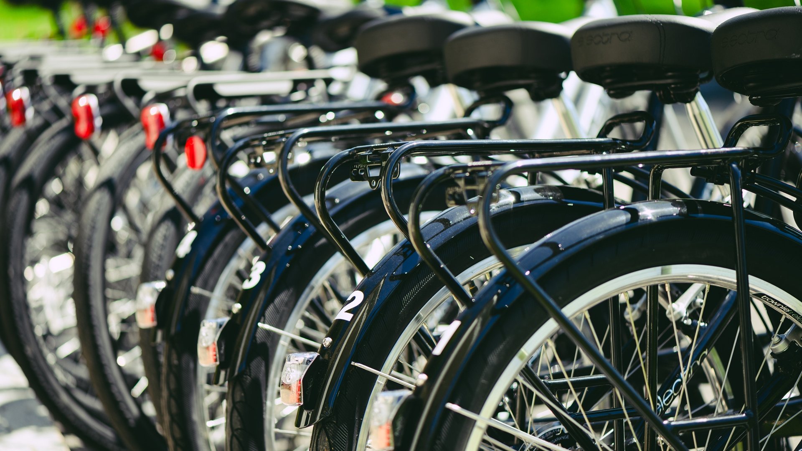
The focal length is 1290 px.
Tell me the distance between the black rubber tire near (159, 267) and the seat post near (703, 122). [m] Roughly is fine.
1.0 m
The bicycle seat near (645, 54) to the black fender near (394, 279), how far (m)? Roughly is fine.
0.5 m
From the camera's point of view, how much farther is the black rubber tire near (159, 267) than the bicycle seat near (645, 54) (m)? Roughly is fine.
0.5 m
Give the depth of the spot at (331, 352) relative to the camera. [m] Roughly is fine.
1.6 m
